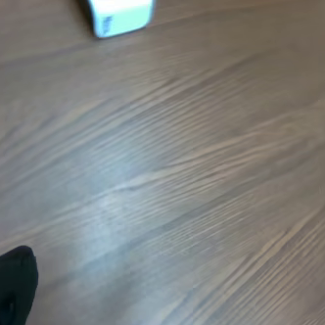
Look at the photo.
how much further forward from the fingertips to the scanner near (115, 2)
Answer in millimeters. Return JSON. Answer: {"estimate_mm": 400}
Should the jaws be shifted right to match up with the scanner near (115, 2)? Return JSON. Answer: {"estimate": false}
